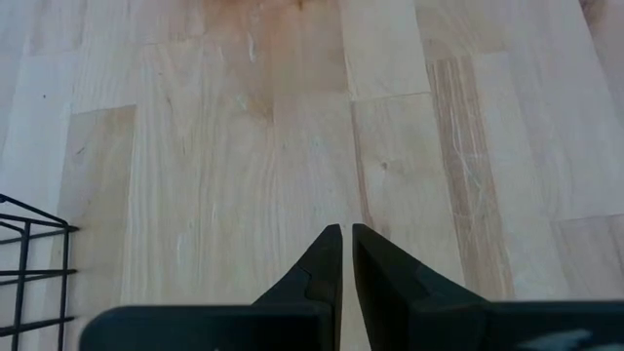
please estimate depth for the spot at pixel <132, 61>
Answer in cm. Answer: about 21.8 centimetres
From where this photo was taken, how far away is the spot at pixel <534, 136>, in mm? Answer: about 169 millimetres
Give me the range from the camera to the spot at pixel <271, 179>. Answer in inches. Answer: about 7.2 inches
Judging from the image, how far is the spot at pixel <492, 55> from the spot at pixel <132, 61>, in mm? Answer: about 235 millimetres
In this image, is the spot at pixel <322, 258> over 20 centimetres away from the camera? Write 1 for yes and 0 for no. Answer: 0
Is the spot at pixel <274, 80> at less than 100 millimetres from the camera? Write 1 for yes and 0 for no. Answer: 0
